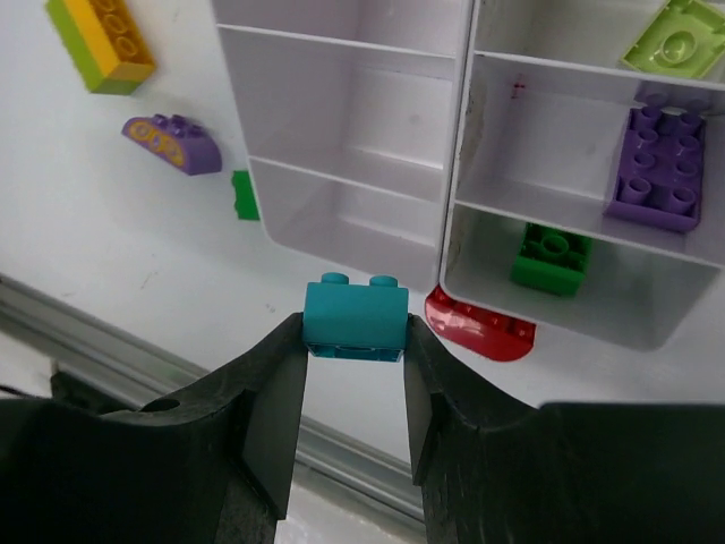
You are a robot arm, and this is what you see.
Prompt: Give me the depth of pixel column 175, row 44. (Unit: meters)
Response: I'd estimate 0.305m.

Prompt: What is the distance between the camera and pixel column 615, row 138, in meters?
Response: Roughly 0.218m from the viewpoint.

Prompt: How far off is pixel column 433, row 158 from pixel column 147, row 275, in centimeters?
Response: That's roughly 27.1cm.

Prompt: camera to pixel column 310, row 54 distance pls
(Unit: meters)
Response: Maybe 0.218m.

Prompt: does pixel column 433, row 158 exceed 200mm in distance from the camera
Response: Yes

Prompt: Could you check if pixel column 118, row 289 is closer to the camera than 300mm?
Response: No

